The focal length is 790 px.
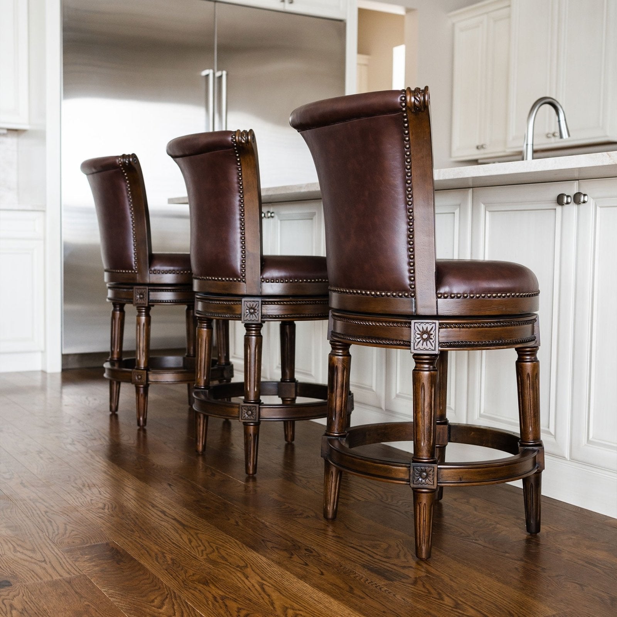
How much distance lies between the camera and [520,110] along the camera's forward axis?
492 cm

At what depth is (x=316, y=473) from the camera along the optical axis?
228 cm

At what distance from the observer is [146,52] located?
14.4ft

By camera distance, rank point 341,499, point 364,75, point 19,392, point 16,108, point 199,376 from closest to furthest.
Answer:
1. point 341,499
2. point 199,376
3. point 19,392
4. point 16,108
5. point 364,75

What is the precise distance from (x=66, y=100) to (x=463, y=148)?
265 centimetres

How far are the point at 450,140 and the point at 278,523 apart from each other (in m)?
4.20

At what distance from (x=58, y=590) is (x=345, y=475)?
1.00m

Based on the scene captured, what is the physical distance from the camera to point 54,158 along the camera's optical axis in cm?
418

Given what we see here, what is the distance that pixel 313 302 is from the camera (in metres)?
2.29

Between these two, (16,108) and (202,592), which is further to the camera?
(16,108)

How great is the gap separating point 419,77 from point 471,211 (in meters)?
3.64

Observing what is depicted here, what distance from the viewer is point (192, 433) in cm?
278

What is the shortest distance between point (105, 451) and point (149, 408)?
0.73 metres

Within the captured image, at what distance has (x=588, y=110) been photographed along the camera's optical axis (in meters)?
4.46

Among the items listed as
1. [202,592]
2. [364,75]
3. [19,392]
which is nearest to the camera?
[202,592]

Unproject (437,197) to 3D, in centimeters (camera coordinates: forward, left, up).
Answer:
(234, -38, 33)

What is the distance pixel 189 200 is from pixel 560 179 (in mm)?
1102

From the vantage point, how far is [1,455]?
2.45 metres

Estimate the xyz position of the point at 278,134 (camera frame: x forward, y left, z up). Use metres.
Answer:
(4.80, 0.18, 1.07)

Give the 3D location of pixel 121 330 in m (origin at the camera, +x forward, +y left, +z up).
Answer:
(3.06, 0.73, -0.09)

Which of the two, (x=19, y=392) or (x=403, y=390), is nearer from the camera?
(x=403, y=390)

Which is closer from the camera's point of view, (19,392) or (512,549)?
(512,549)

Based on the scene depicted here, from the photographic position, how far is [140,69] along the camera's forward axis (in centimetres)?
439
